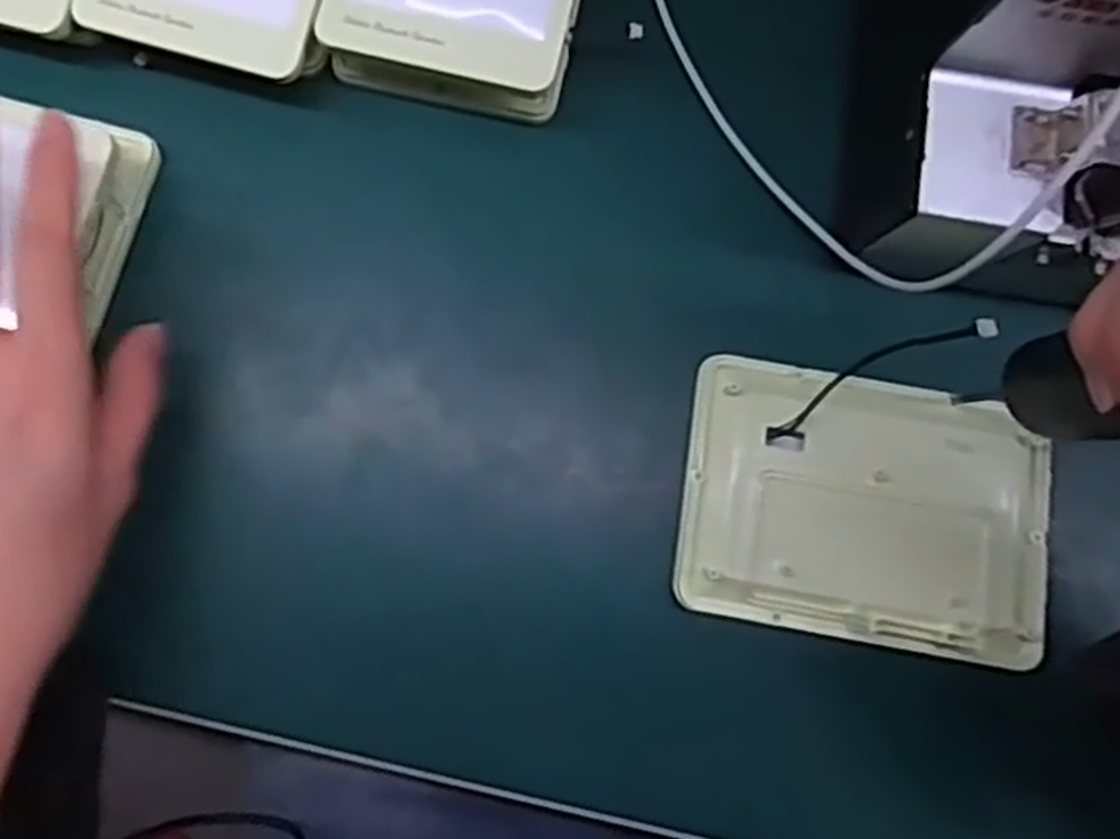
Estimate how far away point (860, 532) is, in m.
0.371
